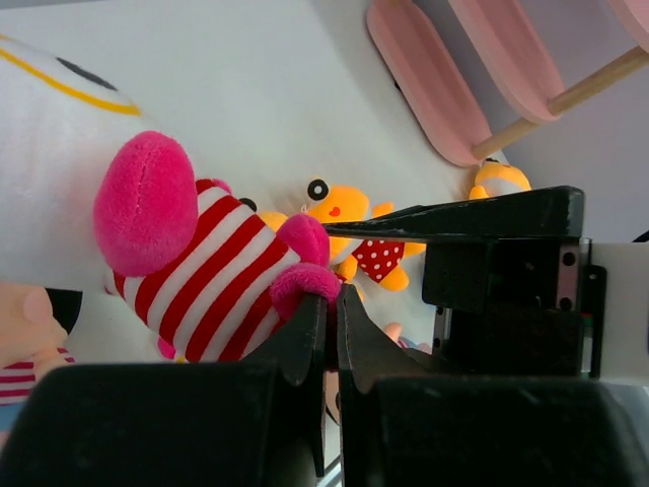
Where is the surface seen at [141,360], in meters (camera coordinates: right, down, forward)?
(-0.214, 0.132, 0.447)

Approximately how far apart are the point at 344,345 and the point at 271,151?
55.0 centimetres

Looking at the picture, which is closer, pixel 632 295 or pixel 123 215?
pixel 123 215

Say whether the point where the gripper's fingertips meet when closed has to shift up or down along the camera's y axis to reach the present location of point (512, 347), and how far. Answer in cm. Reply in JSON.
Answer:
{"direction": "down", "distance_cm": 3.0}

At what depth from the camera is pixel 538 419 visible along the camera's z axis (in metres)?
0.03

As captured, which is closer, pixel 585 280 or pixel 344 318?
pixel 344 318

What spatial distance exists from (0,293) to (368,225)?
1.036ft

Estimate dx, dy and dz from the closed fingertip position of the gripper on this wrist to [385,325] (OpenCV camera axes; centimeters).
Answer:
(8.6, 10.7, 46.7)

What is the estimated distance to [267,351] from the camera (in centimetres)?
8.4

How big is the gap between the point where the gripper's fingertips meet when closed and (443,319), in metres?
0.11

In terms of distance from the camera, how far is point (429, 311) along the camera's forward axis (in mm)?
663

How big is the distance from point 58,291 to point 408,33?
0.77 meters

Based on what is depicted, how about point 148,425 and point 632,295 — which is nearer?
point 148,425

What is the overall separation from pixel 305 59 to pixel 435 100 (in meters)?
0.27

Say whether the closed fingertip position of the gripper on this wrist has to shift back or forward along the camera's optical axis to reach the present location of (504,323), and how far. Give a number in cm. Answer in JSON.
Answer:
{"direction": "forward", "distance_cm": 4.2}

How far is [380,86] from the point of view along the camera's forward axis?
76.1cm

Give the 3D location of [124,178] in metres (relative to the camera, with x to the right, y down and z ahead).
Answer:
(-0.071, -0.023, 0.136)

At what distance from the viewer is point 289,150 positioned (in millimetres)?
621

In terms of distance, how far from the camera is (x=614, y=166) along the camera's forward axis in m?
0.78

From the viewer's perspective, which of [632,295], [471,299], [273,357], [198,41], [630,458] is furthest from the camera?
[198,41]

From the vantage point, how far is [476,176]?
2.678ft

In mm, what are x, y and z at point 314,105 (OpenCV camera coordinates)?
(-25, -236, 671)

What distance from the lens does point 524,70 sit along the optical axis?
0.65m

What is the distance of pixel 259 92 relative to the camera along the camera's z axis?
0.62 metres

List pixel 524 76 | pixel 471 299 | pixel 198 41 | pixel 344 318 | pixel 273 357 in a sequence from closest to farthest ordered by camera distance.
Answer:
pixel 273 357
pixel 344 318
pixel 471 299
pixel 198 41
pixel 524 76

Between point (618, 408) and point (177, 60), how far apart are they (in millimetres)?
656

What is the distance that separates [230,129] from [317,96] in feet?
0.59
